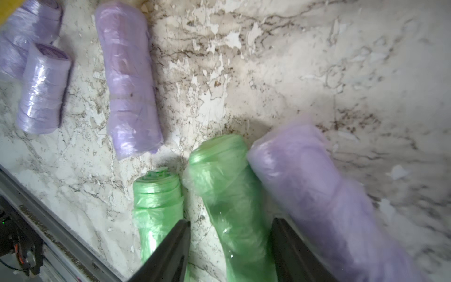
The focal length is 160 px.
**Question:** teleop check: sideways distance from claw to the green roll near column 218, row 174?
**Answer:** Left 0.005 m

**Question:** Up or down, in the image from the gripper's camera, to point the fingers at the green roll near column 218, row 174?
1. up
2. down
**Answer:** 1.

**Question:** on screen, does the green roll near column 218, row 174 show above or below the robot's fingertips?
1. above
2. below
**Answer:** 1.

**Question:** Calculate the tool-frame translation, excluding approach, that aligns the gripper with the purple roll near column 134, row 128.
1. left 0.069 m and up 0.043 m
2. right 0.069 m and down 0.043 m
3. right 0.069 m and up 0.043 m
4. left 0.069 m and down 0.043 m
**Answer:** 1.

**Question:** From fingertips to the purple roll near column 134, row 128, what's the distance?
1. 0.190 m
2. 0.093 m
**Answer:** 2.

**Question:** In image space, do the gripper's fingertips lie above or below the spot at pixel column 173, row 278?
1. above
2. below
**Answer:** 1.

